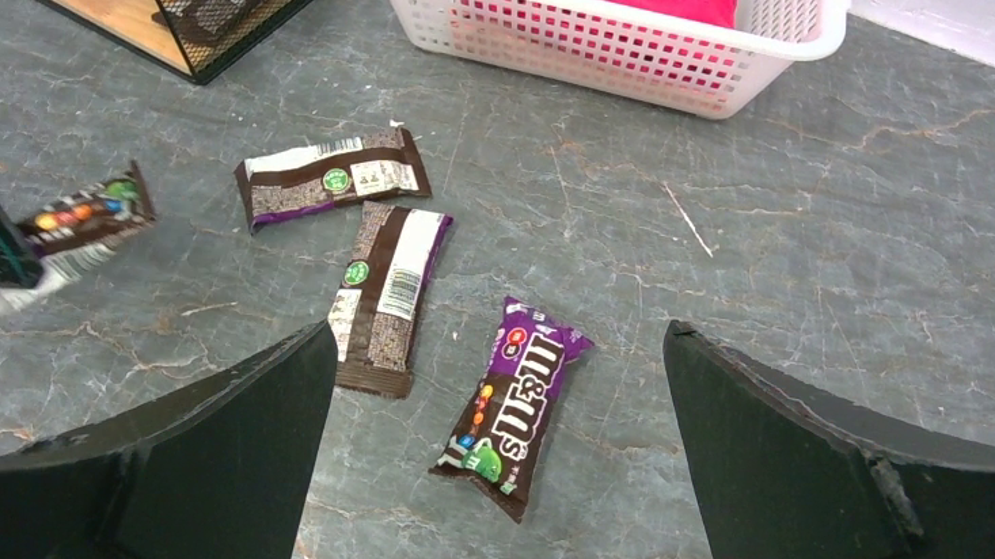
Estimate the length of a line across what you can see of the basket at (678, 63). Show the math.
Real size ≈ 31.3 cm
Edge pixels: (405, 29), (845, 29)
Size in the image = 845 - 405 = 440 px
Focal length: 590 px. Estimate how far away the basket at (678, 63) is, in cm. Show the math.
Depth = focal length × real size / size in the image = 590 × 31.3 / 440 = 42.0 cm
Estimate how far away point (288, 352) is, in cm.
11.8
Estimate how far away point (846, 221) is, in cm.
42.9
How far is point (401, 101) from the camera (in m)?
0.464
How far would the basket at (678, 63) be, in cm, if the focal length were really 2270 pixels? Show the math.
Depth = focal length × real size / size in the image = 2270 × 31.3 / 440 = 161.5 cm
